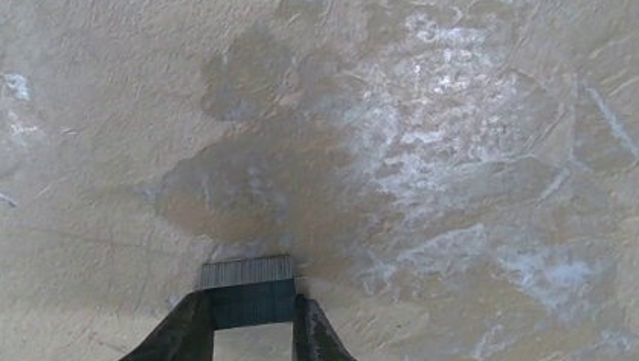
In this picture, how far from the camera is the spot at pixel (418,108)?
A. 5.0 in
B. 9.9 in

A. 5.0 in

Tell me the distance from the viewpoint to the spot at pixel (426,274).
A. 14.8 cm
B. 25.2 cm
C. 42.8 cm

A. 14.8 cm

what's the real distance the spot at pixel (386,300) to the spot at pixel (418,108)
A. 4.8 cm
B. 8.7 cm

A. 4.8 cm

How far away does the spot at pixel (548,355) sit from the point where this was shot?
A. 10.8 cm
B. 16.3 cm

B. 16.3 cm

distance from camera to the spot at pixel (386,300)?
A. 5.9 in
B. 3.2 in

A. 5.9 in

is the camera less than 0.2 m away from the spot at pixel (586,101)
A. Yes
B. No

A. Yes

